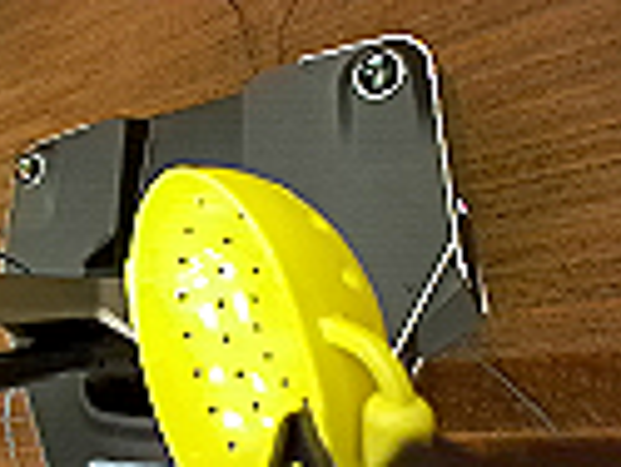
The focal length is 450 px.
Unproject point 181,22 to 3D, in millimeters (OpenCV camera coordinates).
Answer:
(-263, -431, 900)

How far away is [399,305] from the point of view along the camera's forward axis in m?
0.42

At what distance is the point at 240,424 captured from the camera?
0.630ft

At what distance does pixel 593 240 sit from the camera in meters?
0.57

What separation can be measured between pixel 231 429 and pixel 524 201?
529mm

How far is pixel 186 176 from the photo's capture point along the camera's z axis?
17.5 centimetres

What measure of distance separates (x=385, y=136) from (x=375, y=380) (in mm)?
387

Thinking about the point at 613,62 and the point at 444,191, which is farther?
the point at 613,62

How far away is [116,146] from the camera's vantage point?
626 mm

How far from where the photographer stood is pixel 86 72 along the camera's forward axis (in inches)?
38.89

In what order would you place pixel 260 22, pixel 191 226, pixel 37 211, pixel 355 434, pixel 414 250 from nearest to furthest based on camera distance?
pixel 355 434 → pixel 191 226 → pixel 414 250 → pixel 37 211 → pixel 260 22

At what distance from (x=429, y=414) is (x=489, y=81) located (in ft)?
1.98

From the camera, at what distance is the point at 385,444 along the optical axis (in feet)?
0.36

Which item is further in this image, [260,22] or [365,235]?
[260,22]

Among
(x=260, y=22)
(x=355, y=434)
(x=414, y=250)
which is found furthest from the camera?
(x=260, y=22)

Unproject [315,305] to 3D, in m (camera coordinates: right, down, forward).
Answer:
(0.001, 0.021, 0.128)

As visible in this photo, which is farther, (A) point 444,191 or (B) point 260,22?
(B) point 260,22

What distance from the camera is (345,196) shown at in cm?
47.6

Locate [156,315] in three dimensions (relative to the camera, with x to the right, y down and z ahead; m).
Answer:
(-0.071, 0.038, 0.203)

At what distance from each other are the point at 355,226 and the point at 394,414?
35.9cm

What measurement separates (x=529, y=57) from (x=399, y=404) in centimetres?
63.7

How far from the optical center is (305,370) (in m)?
0.12

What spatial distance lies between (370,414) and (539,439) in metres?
0.69
